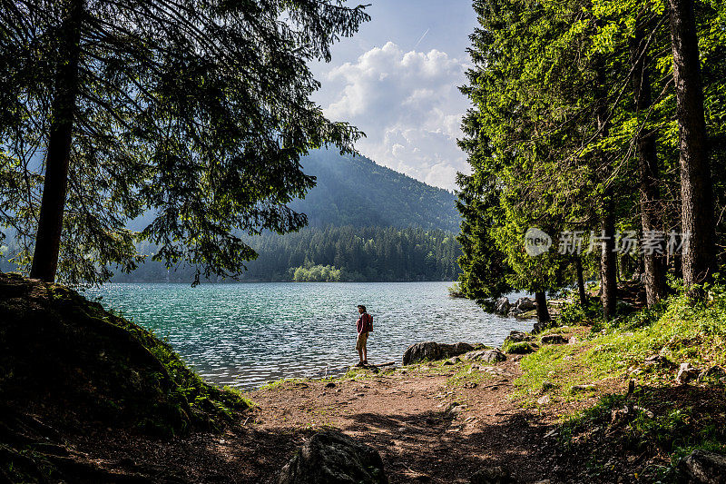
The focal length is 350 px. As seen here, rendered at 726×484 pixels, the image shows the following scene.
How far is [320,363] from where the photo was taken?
59.0ft

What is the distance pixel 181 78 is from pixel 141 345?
464 centimetres

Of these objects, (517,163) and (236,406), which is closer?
(236,406)

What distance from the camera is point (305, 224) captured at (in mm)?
7645

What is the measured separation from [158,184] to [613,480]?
8117mm

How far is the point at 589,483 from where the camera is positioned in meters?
4.05

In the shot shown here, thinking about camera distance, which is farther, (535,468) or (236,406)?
(236,406)

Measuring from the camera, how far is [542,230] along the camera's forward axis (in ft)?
42.3

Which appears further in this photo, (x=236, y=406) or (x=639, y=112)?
(x=639, y=112)

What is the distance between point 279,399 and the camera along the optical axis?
1003cm

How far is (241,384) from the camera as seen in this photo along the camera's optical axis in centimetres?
1455

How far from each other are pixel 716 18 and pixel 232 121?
11105 millimetres

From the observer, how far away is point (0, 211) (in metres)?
7.98

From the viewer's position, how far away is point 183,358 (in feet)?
64.2

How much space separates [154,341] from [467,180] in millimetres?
17882

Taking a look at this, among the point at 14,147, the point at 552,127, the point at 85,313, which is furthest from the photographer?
the point at 552,127

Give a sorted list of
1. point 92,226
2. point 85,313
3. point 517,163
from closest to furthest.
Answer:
point 85,313, point 92,226, point 517,163

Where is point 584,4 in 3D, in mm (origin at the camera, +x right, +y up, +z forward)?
(5950, 6376, 9492)

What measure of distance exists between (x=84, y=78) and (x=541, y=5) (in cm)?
1328

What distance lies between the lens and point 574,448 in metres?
4.80

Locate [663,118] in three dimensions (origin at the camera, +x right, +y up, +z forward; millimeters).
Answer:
(7403, 3037, 8711)

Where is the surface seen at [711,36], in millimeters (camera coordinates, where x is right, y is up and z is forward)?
(8340, 4902, 8461)

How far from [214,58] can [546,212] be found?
10282 mm
